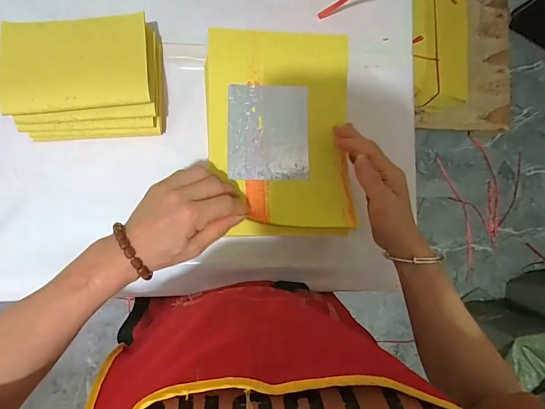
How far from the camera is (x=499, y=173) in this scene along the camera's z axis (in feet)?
4.891

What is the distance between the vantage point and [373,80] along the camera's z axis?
461 millimetres

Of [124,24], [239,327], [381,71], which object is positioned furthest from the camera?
[381,71]

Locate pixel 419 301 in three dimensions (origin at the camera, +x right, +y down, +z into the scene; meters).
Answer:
(0.146, 0.097, 0.343)

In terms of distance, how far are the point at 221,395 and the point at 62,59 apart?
37.3 cm

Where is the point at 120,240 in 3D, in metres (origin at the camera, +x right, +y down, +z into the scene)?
(-0.130, 0.031, 0.281)

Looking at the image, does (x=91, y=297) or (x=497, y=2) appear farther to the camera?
(x=497, y=2)

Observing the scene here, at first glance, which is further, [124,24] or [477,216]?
[477,216]

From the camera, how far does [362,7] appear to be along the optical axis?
47.3 centimetres

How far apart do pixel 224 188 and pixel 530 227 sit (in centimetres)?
164.3

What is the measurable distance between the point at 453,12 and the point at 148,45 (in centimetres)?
116.2

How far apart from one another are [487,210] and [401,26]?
1280 mm

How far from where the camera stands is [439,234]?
1460 mm

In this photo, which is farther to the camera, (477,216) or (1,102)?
(477,216)

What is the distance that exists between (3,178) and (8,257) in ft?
0.323

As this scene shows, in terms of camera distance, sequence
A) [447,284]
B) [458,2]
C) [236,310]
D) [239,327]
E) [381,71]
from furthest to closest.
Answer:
[458,2] → [381,71] → [447,284] → [236,310] → [239,327]

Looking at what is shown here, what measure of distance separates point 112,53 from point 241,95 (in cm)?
14.9

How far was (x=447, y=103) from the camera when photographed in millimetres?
1256

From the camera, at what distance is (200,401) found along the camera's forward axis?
0.172 metres

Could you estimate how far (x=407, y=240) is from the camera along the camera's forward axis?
0.336 meters

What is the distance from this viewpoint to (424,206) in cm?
144.9

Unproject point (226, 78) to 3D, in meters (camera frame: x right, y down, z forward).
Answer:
(-0.051, -0.138, 0.364)

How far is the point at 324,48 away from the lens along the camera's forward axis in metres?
0.380
